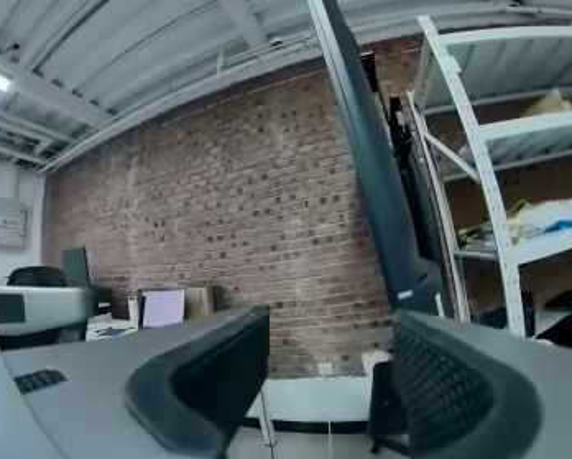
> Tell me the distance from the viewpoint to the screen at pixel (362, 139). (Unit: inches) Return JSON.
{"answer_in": 8.4}
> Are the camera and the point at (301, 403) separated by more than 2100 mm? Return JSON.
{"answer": false}
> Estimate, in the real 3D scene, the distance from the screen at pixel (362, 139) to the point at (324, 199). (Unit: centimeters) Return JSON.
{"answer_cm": 128.2}
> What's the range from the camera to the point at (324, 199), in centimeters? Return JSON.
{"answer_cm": 148.2}
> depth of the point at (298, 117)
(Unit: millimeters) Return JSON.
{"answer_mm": 1579}
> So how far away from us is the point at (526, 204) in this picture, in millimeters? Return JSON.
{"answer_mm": 796}
